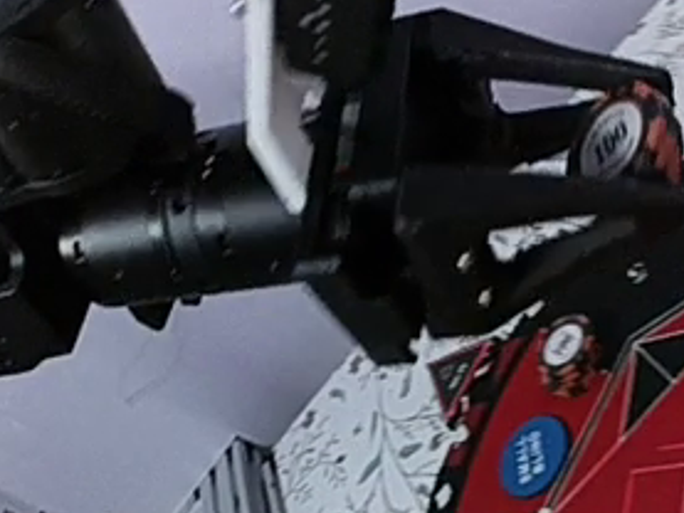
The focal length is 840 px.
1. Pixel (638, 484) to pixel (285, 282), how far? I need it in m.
0.222m
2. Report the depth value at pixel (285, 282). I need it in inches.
10.5in
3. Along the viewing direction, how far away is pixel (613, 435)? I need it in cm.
41.2cm
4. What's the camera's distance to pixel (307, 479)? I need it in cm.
64.3cm
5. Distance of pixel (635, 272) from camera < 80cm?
Yes
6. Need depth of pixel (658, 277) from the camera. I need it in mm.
449mm
